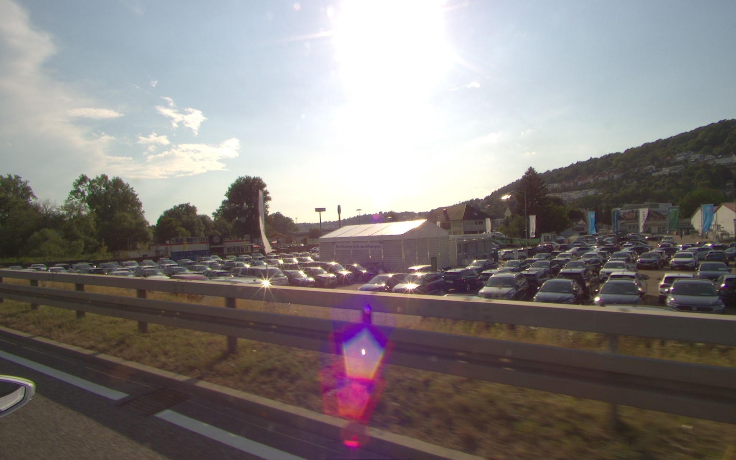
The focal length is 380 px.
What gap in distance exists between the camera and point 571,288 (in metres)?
18.7

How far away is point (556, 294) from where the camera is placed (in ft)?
58.7

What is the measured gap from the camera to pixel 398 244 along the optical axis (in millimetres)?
37431

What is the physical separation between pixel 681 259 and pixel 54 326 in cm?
4525

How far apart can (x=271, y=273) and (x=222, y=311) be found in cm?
2253

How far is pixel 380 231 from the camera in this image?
4173cm

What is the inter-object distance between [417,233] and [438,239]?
4745 mm

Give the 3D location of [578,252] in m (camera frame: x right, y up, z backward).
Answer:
(31.25, -2.23, -56.01)

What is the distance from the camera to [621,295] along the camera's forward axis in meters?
16.4

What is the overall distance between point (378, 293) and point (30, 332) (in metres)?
17.7

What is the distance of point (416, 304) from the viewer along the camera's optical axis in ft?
72.7

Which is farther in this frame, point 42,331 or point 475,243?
point 475,243

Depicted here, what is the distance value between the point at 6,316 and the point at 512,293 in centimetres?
1805

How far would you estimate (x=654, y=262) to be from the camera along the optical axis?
36.2 metres

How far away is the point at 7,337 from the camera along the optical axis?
20.5ft

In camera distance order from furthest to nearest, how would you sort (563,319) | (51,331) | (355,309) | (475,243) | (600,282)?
(475,243) → (600,282) → (355,309) → (563,319) → (51,331)

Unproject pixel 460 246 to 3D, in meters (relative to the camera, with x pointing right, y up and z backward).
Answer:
(12.04, -1.17, -49.32)

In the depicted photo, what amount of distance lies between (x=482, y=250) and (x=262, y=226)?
38527 millimetres

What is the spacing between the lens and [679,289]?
1717 centimetres

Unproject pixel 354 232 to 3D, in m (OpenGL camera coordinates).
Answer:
(-1.64, 0.58, -44.68)

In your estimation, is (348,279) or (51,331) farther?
(348,279)

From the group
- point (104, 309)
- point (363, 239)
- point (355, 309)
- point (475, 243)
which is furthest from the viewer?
point (475, 243)

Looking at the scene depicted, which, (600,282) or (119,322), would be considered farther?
(600,282)
